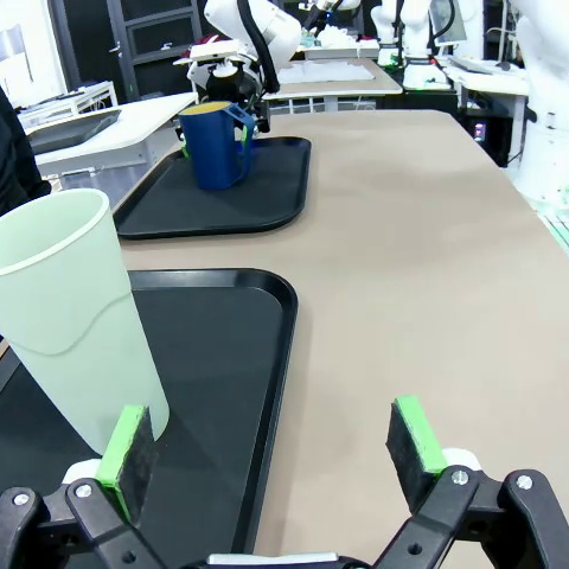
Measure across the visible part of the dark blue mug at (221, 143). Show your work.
Actual span ≈ 9.6 cm
Opposite edges: (186, 151), (251, 138)
Span in pixels = sqrt((251 - 186)^2 + (151 - 138)^2) = 66 px
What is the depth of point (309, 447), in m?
0.26
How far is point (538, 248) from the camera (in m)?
0.41
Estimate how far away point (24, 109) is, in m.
3.67
